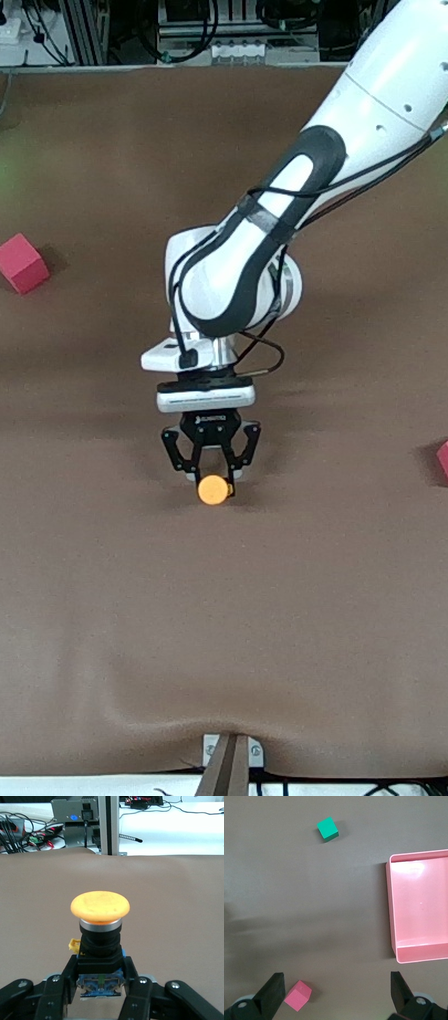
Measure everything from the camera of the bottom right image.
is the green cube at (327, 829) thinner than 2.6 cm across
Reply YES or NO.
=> NO
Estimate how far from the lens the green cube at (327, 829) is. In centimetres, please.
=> about 53.6 cm
